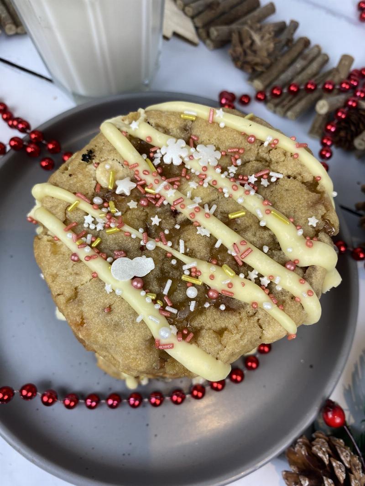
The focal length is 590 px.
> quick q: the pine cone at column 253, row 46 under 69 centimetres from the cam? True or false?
True.
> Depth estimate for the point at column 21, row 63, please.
44.0 centimetres.
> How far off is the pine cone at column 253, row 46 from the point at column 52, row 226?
20.7 centimetres.
